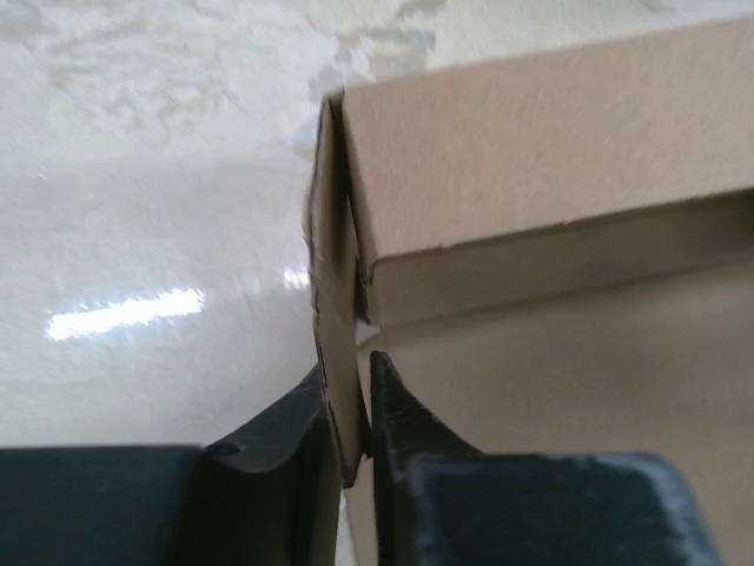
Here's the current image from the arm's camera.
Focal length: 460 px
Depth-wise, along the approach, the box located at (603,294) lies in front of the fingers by 5.9 cm.
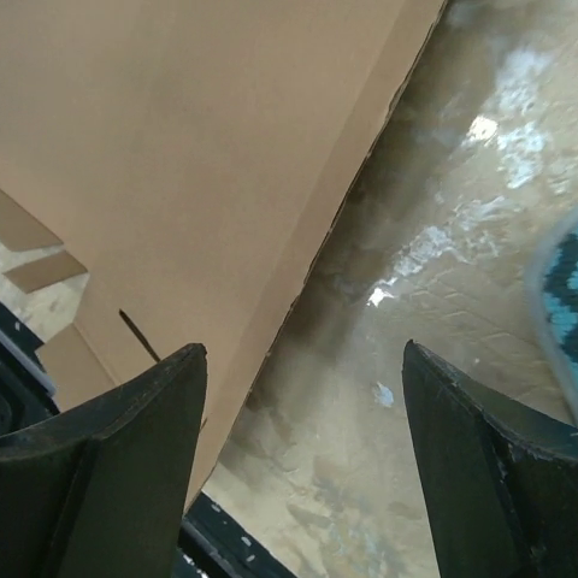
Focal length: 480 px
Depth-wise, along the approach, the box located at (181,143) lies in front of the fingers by 13.4 cm.
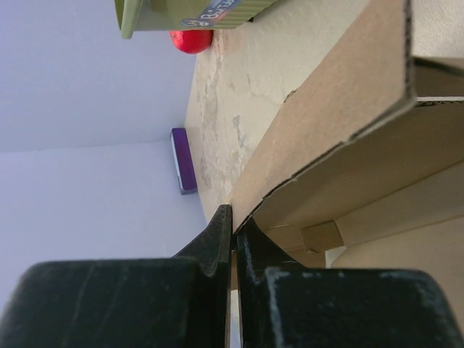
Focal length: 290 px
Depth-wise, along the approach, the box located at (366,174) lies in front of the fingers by 2.5 cm.
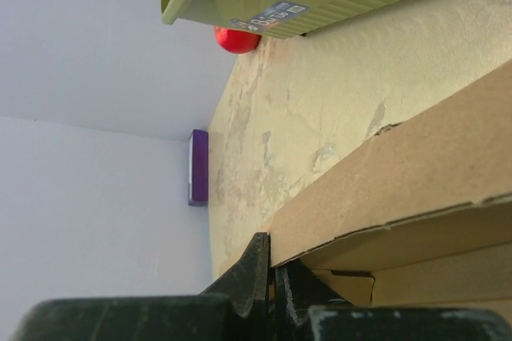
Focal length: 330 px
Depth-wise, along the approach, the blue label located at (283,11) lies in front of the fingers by 23.2 cm.
